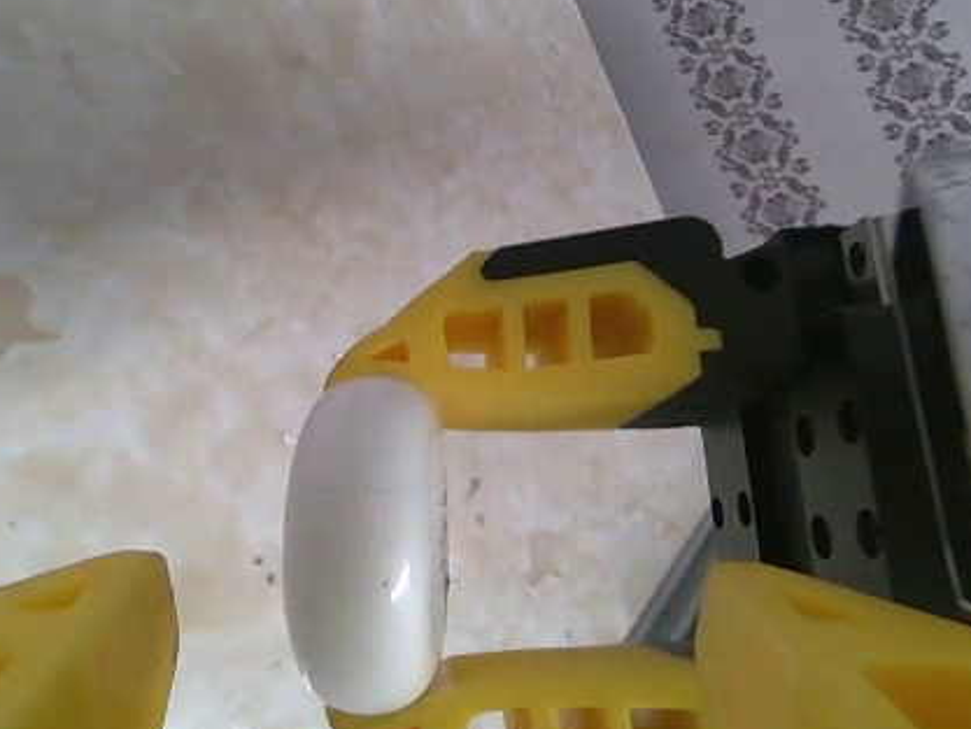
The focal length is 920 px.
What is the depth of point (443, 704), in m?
0.14
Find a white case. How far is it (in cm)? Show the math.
Pixel: (366, 553)
Endpoints: (365, 378), (365, 713)
Size in the image = 713 - 378 = 335 px
True size ≈ 4.7 cm
Distance from the camera = focal length * true size / size in the image = 920 * 4.7 / 335 = 12.9 cm
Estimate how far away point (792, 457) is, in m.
0.15
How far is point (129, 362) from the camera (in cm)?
32.7
